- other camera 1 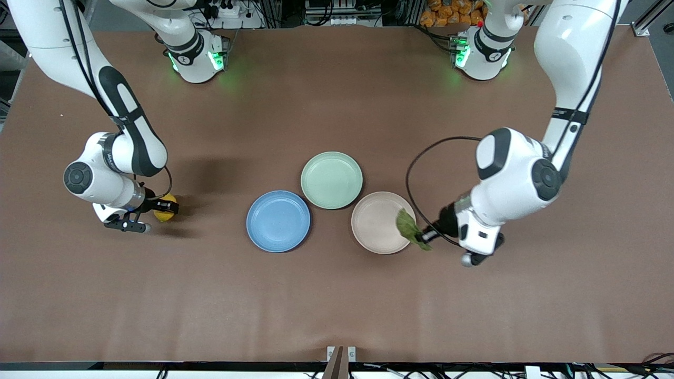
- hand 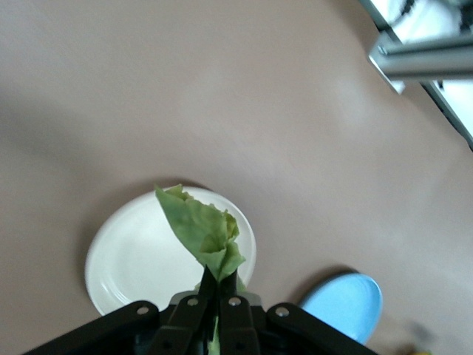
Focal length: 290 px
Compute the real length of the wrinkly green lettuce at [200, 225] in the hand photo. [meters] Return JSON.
{"value_m": 0.055}
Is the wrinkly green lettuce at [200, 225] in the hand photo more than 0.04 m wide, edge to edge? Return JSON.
{"value": false}
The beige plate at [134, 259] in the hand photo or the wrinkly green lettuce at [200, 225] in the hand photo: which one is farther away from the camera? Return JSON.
{"value": "beige plate"}
